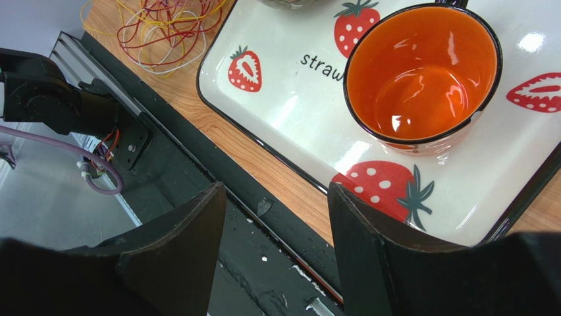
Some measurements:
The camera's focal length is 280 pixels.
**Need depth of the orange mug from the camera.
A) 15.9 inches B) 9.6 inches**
B

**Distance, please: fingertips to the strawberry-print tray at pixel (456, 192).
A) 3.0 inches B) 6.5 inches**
B

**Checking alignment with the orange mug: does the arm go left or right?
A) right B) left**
A

